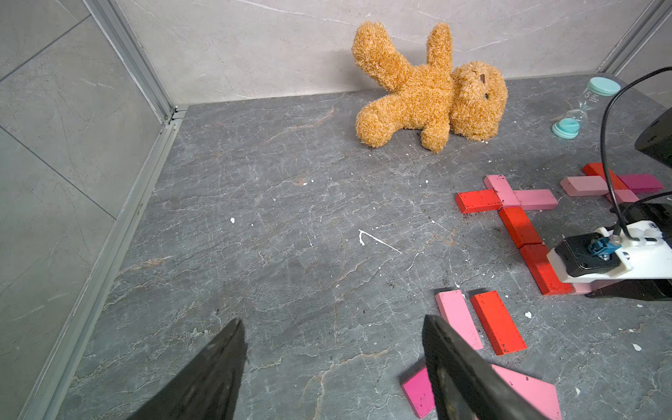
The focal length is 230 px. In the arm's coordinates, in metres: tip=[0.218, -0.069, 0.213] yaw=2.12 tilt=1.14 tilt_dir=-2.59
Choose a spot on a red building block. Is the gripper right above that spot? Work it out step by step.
Red building block: at (533, 252)
Where the gripper would land: (338, 375)
Gap right in the picture ~ 0.267 m
Gap up in the picture ~ 0.125 m
Picture right, in the arm's axes = (cos(yaw), sin(yaw)) = (cos(2.12), sin(2.12)) = (-0.522, 0.853)
Picture up, in the arm's axes = (-sin(yaw), cos(yaw)) = (-0.853, -0.522)
Move = gap right * picture right + gap up * picture up = 0.267 * (-0.522, 0.853) + 0.125 * (-0.853, -0.522) = (-0.246, 0.163) m
Target = tip + move = (0.218, -0.069) + (-0.246, 0.163) = (-0.028, 0.094) m
Distance to move = sqrt((-0.246)**2 + 0.163**2) = 0.295 m
Lined up (within 0.02 m)? 0.295 >= 0.02, so no
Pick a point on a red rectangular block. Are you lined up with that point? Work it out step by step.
Red rectangular block: at (500, 328)
Where the gripper would land: (338, 375)
Gap right in the picture ~ 0.185 m
Gap up in the picture ~ 0.038 m
Picture right, in the arm's axes = (cos(yaw), sin(yaw)) = (cos(2.12), sin(2.12)) = (-0.522, 0.853)
Picture up, in the arm's axes = (-sin(yaw), cos(yaw)) = (-0.853, -0.522)
Move = gap right * picture right + gap up * picture up = 0.185 * (-0.522, 0.853) + 0.038 * (-0.853, -0.522) = (-0.129, 0.138) m
Target = tip + move = (0.218, -0.069) + (-0.129, 0.138) = (0.089, 0.069) m
Distance to move = sqrt((-0.129)**2 + 0.138**2) = 0.189 m
Lined up (within 0.02 m)? 0.189 >= 0.02, so no
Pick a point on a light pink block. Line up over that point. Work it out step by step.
Light pink block: at (535, 198)
Where the gripper would land: (338, 375)
Gap right in the picture ~ 0.315 m
Gap up in the picture ~ 0.212 m
Picture right, in the arm's axes = (cos(yaw), sin(yaw)) = (cos(2.12), sin(2.12)) = (-0.522, 0.853)
Picture up, in the arm's axes = (-sin(yaw), cos(yaw)) = (-0.853, -0.522)
Move = gap right * picture right + gap up * picture up = 0.315 * (-0.522, 0.853) + 0.212 * (-0.853, -0.522) = (-0.345, 0.158) m
Target = tip + move = (0.218, -0.069) + (-0.345, 0.158) = (-0.127, 0.089) m
Distance to move = sqrt((-0.345)**2 + 0.158**2) = 0.379 m
Lined up before moving (within 0.02 m)? 0.379 >= 0.02, so no
